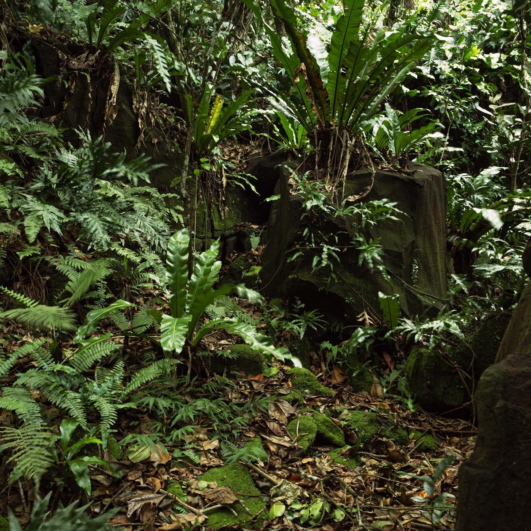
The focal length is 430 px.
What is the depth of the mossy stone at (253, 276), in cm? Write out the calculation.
Opposite edges: (252, 265), (252, 287)
Real size ~ 23.7 cm
Size in the image = 287 - 265 = 22 px
Distance = focal length * real size / size in the image = 430 * 23.7 / 22 = 463.2 cm
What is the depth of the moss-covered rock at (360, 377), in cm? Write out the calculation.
Opposite edges: (355, 356), (364, 392)
Real size ~ 29.9 cm
Size in the image = sqrt((364 - 355)**2 + (392 - 356)**2) = 37 px
Distance = focal length * real size / size in the image = 430 * 29.9 / 37 = 347.5 cm
